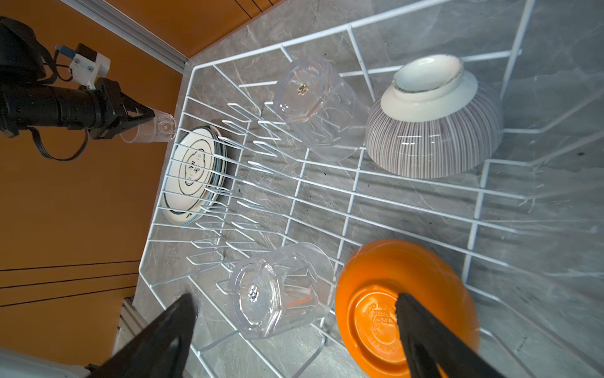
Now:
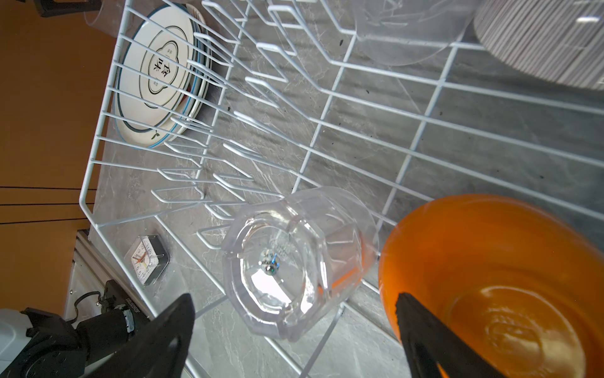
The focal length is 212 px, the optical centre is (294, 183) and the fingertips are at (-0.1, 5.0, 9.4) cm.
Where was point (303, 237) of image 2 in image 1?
[268, 275]
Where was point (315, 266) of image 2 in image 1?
[274, 291]
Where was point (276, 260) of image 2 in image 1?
[256, 291]
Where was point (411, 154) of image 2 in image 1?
[348, 216]
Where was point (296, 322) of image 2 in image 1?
[267, 326]
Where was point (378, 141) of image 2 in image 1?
[329, 209]
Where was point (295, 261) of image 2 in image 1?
[266, 290]
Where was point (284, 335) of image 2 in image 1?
[261, 337]
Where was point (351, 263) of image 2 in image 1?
[306, 291]
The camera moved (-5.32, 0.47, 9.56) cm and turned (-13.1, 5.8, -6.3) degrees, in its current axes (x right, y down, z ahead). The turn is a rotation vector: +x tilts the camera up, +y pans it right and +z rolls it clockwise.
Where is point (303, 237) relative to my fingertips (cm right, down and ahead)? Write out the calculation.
Match in image 1: (268, 275)
Lens distortion: small
With the camera's turn undone = (268, 275) rotated by (13.1, -5.8, 6.3) degrees = (241, 219)
Shift in x = 241 - 303 = -62 px
Pixels from centre = 241 - 294 = -53 px
Depth = (focal length * move right - pixels from centre * move ahead) / shift = (212 * (-5.32) - (-53) * 9.56) / (-62) = (-1127.84 - (-506.68)) / (-62) = -621.16 / (-62) = 10.0 cm
Right of the camera = (x - centre x) * depth / focal length = (303 - 294) * 10.0 / 212 = 0.4 cm
Down from the camera = (y - centre y) * depth / focal length = (237 - 183) * 10.0 / 212 = 2.5 cm
From the fingertips = (right, down, depth) - fingertips = (0.4, 2.5, 10.0) - (-0.1, 5.0, 9.4) = (0.5, -2.5, 0.6) cm
Between the fingers? no
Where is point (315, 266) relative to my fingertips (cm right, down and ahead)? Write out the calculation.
Match in image 1: (274, 291)
Lens distortion: small
With the camera's turn undone = (274, 291) rotated by (13.1, -5.8, 6.3) degrees = (246, 233)
Shift in x = 246 - 315 = -69 px
Pixels from centre = 246 - 294 = -48 px
Depth = (focal length * move right - pixels from centre * move ahead) / shift = (212 * (-5.32) - (-48) * 9.56) / (-69) = (-1127.84 - (-458.88)) / (-69) = -668.96 / (-69) = 9.7 cm
Right of the camera ≈ 1.0 cm
Down from the camera ≈ 3.6 cm
From the fingertips = (right, down, depth) - fingertips = (1.0, 3.6, 9.7) - (-0.1, 5.0, 9.4) = (1.1, -1.4, 0.3) cm
Between the fingers? maybe
